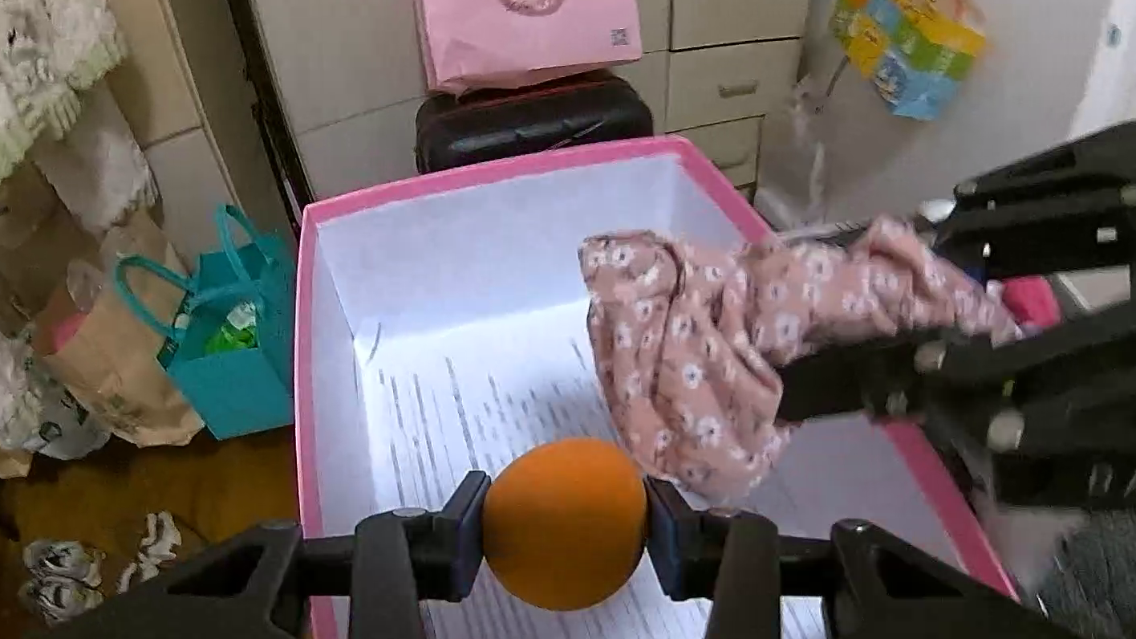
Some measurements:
Left/right direction to push the teal bag located at (242, 391) to the black suitcase located at (586, 108): right.
Relative to the black suitcase located at (586, 108), the orange soft ball located at (563, 518) is, in the camera's directions, 1.5 in to the left, 15.2 in down and 28.1 in back.
Sliding the black suitcase located at (586, 108) over to the teal bag located at (242, 391) would move it in the image in this vertical direction: down.
Camera depth of the orange soft ball relative to the teal bag located at (242, 391): closer.
